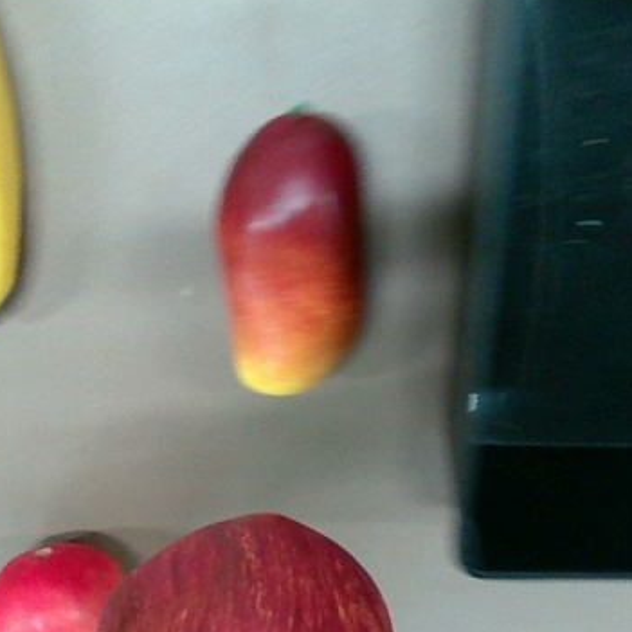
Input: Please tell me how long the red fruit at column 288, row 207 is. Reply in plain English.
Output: Taking its longest dimension, the red fruit at column 288, row 207 measures about 0.115 m.
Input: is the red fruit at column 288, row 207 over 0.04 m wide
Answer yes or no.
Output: yes
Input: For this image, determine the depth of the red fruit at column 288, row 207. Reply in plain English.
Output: Measured from the camera, the red fruit at column 288, row 207 is 0.264 m away.
